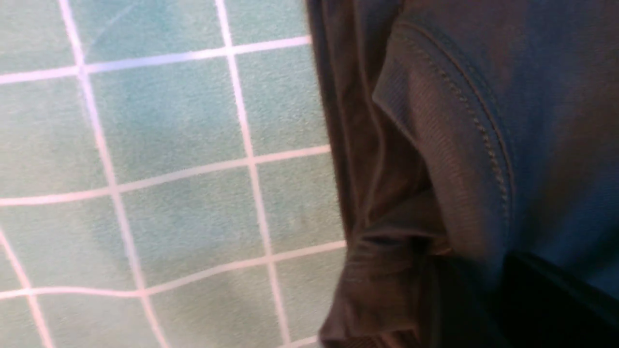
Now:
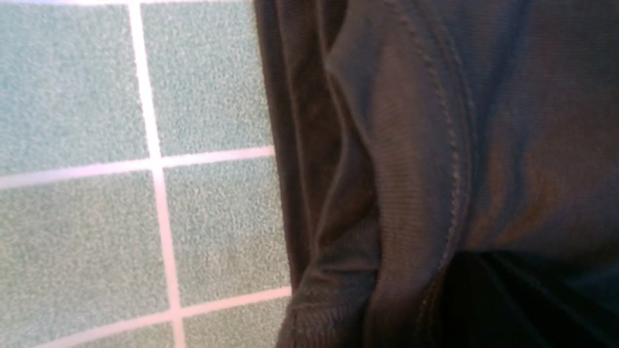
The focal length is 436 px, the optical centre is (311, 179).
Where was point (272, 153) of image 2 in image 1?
[328, 150]
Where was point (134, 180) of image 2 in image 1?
[238, 172]
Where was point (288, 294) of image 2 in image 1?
[343, 245]
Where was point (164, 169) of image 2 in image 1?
[256, 164]
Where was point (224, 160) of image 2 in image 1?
[295, 156]
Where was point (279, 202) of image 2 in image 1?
[334, 183]
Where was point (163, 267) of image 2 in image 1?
[259, 227]
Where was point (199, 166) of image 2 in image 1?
[279, 161]
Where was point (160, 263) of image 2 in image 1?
[257, 225]
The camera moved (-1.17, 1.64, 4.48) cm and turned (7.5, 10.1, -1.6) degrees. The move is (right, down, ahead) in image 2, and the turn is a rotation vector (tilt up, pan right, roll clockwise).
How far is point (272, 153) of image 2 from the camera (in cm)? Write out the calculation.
Match in image 1: (328, 150)
Lens distortion: small
Corrected for the turn = (328, 150) rotated by (-7.5, -10.1, 1.6) degrees = (251, 207)
Disparity in y = 207 - 153 = 54 px
Pixels from centre = 207 - 179 = 28 px
Depth = (focal length × move down - pixels from centre × move ahead) / disparity = (436 × 1.64 - 28 × 4.48) / 54 = (715.04 - 125.44) / 54 = 589.6 / 54 = 10.9 cm
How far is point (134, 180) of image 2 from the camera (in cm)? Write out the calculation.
Match in image 1: (238, 172)
Lens distortion: small
Corrected for the turn = (238, 172) rotated by (-7.5, -10.1, 1.6) degrees = (154, 227)
Disparity in y = 227 - 180 = 47 px
Pixels from centre = 227 - 179 = 48 px
Depth = (focal length × move down - pixels from centre × move ahead) / disparity = (436 × 1.64 - 48 × 4.48) / 47 = (715.04 - 215.04) / 47 = 500 / 47 = 10.6 cm
